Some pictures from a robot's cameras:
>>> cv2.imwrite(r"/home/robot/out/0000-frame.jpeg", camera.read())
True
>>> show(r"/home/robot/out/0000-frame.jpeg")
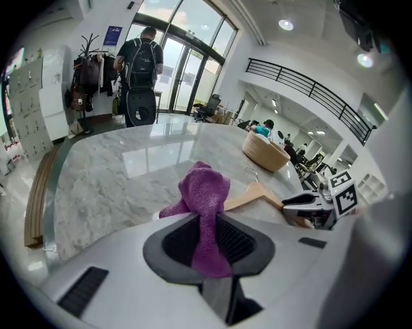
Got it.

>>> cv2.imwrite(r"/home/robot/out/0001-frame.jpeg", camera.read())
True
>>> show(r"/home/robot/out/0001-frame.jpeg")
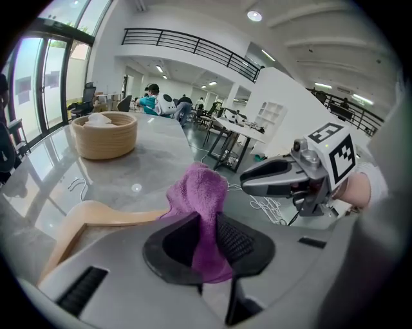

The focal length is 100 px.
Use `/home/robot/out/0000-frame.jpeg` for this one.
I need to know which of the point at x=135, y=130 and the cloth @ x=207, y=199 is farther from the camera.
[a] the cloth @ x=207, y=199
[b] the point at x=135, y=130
b
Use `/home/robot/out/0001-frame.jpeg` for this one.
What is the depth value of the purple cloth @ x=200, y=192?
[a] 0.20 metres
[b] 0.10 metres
b
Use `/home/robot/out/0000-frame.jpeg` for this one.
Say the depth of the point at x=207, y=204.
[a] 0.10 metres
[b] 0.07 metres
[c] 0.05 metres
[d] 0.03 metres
a
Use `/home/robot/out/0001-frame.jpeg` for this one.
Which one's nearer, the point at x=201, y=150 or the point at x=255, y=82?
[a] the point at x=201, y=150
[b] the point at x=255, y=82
a
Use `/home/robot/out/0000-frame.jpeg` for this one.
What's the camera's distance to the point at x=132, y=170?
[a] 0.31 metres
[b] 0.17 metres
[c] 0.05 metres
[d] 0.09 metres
b
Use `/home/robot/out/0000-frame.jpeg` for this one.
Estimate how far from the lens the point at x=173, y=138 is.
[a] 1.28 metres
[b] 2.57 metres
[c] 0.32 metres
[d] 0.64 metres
c
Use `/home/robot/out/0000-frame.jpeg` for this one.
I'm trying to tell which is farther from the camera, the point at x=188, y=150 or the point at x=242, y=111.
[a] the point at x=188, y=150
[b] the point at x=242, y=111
b
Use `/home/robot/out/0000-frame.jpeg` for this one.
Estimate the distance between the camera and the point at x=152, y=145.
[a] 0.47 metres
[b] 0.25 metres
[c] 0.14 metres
b
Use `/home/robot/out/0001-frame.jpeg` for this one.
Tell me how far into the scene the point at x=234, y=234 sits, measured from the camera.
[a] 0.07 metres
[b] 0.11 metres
a
